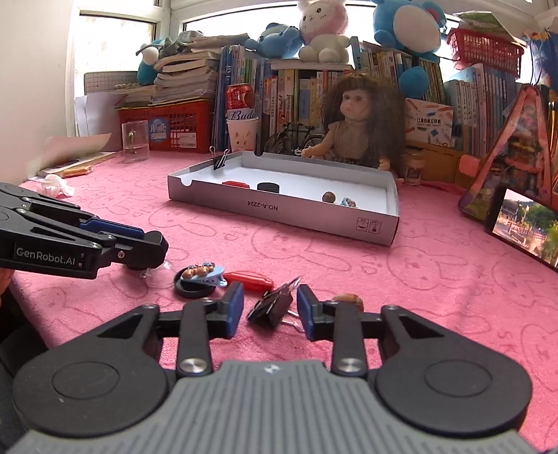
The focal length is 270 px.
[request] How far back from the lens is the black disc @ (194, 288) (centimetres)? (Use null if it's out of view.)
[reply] 19.0
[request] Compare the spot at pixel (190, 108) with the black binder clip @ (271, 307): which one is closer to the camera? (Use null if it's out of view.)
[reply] black binder clip @ (271, 307)
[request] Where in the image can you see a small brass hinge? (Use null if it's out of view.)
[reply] null
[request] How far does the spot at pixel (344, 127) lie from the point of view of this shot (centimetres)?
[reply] 51.6
